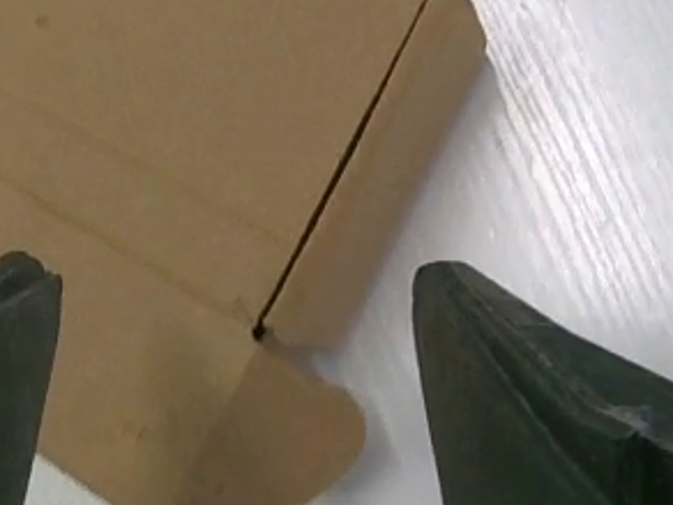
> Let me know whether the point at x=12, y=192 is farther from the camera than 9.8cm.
Yes
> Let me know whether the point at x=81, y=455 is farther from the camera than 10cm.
Yes
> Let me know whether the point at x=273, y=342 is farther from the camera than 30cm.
No
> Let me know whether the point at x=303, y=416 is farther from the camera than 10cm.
Yes
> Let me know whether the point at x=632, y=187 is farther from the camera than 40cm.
No
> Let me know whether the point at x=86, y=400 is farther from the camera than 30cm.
No
